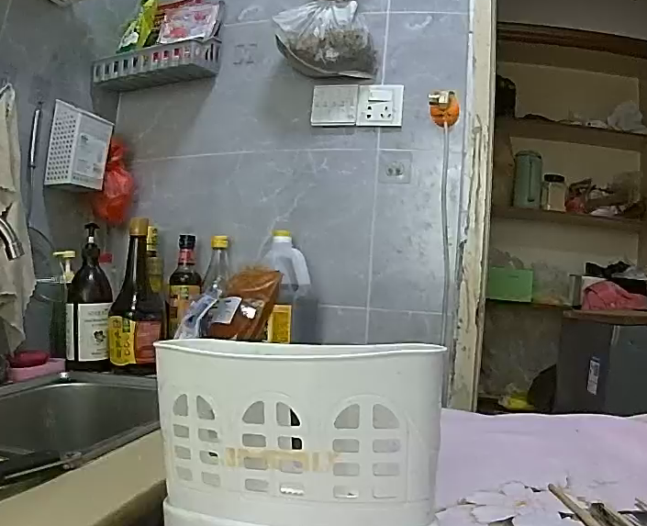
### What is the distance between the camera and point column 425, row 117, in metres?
about 1.026m

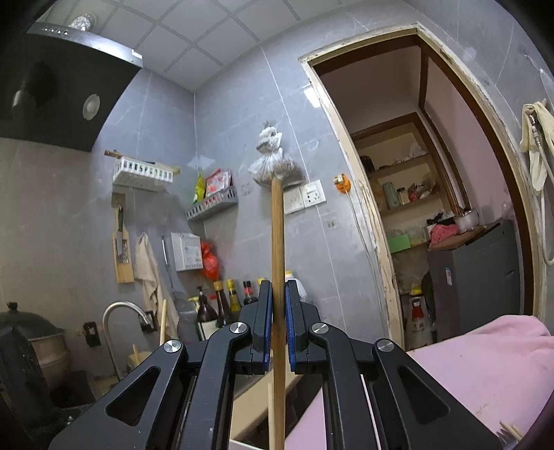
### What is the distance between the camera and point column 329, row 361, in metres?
about 0.061m

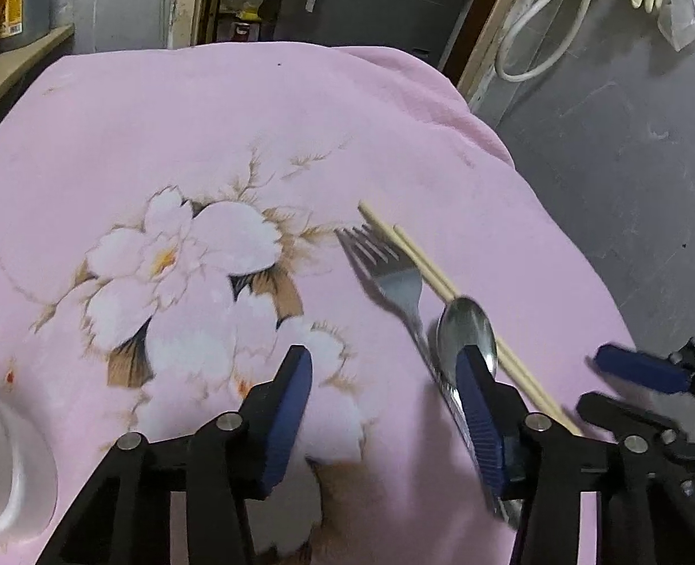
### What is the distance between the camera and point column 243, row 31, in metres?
about 1.231m

